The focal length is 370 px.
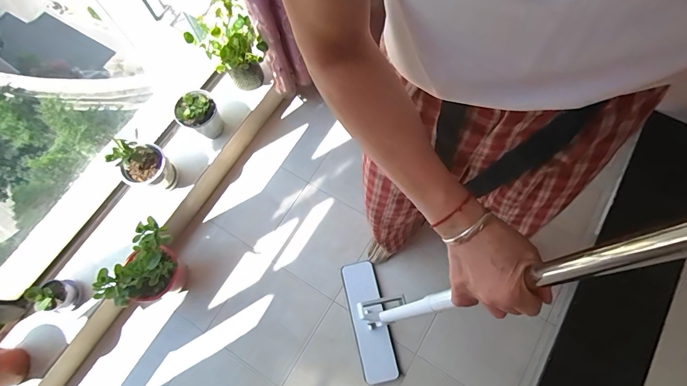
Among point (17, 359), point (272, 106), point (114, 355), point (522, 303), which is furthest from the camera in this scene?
point (272, 106)

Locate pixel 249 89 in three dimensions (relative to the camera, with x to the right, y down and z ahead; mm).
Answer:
(-327, -359, 1289)

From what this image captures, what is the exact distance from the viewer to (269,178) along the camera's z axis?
1.347 m

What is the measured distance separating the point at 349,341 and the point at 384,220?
1.625 ft

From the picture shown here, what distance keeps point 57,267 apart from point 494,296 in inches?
49.37

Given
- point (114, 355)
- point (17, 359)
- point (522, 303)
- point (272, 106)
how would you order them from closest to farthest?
point (522, 303), point (17, 359), point (114, 355), point (272, 106)

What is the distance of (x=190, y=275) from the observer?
1.234m

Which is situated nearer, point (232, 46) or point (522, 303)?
point (522, 303)

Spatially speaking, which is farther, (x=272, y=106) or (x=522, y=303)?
(x=272, y=106)

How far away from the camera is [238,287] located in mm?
1213

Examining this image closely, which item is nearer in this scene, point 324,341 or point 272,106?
point 324,341

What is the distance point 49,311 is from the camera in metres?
1.063

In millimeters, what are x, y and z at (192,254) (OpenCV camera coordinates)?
(-508, 208, 1249)

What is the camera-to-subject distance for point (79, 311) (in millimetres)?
1074

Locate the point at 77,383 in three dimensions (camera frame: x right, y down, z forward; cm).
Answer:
(-80.7, 57.8, 113.0)

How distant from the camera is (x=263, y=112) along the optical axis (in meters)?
1.369

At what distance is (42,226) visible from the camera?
1143 mm

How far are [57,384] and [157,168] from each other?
68.7cm

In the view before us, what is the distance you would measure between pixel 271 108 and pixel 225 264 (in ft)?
1.944

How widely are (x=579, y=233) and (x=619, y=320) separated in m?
0.284

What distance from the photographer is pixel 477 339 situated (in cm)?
115.0

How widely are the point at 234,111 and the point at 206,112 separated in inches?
5.33

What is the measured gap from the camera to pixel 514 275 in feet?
1.160
